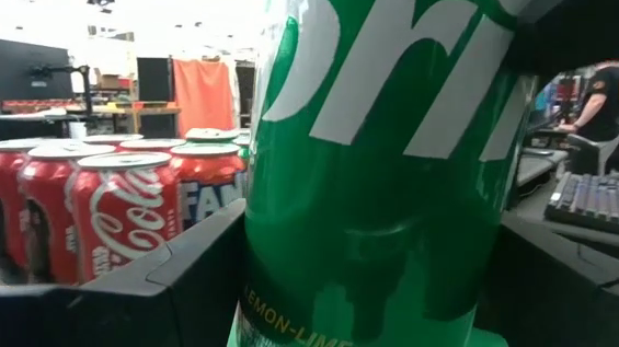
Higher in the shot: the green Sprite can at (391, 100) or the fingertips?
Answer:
the green Sprite can at (391, 100)
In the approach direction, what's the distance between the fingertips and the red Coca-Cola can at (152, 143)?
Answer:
8.1 in
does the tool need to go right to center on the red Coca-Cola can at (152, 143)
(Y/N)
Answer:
N
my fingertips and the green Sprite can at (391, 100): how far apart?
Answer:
2.1 in
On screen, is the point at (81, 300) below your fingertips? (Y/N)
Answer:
Y
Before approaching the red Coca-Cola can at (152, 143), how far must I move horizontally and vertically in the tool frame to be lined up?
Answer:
6.6 in left, then 1.8 in down
